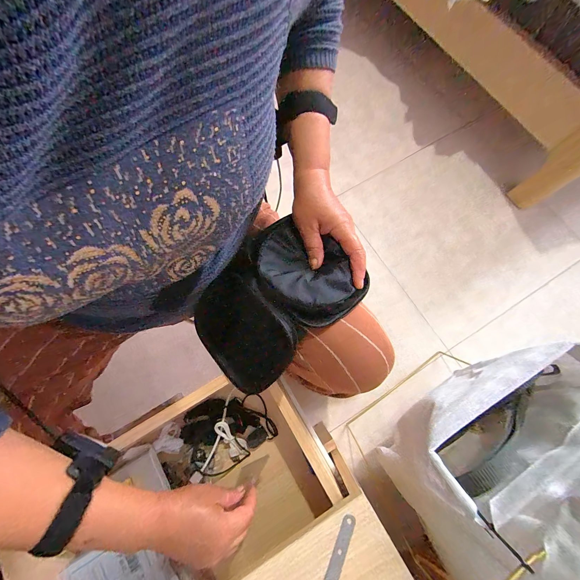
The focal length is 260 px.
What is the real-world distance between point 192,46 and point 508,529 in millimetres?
499

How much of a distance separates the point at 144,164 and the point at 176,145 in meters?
0.024

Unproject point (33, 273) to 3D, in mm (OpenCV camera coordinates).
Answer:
(-162, -10, 164)

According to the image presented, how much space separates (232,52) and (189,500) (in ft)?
1.370

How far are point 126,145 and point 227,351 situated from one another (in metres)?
0.256

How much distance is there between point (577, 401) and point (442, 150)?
0.914 m

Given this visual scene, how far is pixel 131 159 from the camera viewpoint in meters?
0.165

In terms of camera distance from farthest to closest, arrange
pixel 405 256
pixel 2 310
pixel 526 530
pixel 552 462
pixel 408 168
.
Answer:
pixel 405 256, pixel 408 168, pixel 552 462, pixel 526 530, pixel 2 310

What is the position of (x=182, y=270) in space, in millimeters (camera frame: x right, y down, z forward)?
(-110, -19, 270)

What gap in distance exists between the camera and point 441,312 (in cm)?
95.6

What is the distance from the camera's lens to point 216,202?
0.211 metres

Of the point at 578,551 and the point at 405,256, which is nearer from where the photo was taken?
the point at 578,551

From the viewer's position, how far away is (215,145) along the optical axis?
190 millimetres

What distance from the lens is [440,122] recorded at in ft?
3.218

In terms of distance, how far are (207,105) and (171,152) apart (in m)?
0.039

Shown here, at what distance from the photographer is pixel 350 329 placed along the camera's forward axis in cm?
32.1

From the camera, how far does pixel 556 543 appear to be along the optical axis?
248 millimetres

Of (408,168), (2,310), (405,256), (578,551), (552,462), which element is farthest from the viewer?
(405,256)

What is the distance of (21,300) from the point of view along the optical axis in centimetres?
17.0

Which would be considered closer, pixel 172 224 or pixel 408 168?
pixel 172 224

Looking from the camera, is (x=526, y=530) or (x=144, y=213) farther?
(x=526, y=530)

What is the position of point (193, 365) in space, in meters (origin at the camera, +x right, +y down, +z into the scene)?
(-0.302, 0.238, 0.812)

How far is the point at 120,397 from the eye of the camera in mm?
679
